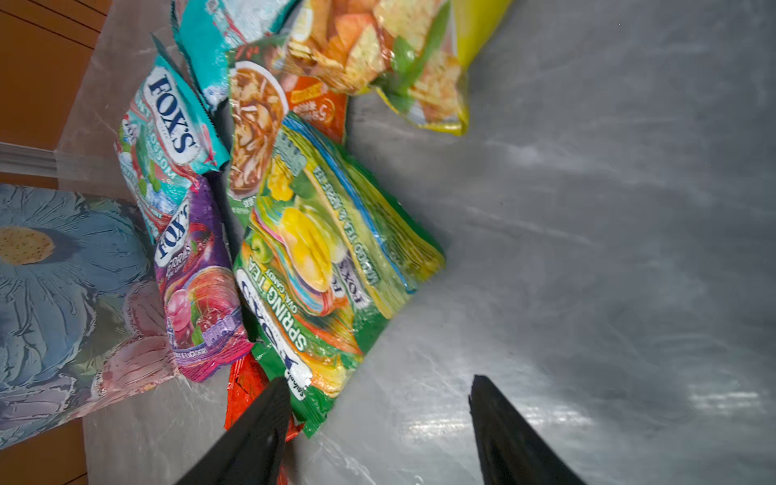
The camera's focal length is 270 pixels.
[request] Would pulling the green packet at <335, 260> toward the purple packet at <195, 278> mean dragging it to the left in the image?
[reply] Yes
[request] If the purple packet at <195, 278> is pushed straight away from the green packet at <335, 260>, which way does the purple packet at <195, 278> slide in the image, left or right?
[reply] Left
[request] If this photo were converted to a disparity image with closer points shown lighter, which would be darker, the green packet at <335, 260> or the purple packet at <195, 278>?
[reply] The purple packet
